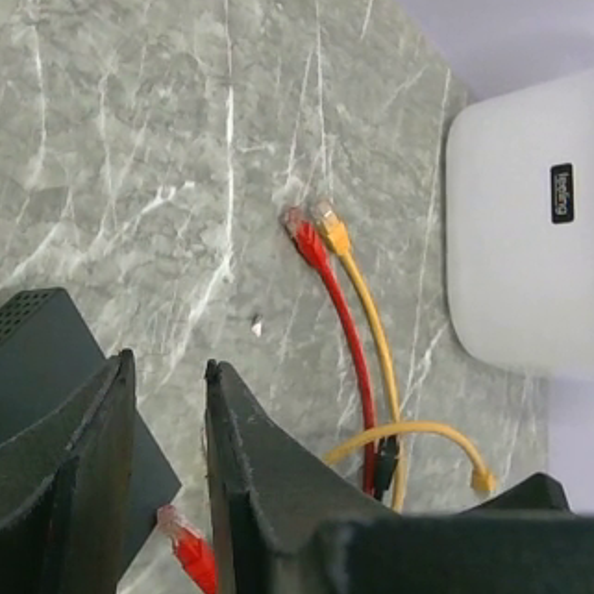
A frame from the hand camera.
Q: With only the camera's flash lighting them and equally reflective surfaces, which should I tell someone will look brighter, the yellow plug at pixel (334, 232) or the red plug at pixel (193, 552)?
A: the red plug
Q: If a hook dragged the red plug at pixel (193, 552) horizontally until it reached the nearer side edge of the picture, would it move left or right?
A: left
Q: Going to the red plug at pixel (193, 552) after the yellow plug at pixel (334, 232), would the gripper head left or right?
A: left
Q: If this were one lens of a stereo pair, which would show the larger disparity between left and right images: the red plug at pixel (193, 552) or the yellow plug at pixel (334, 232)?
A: the red plug
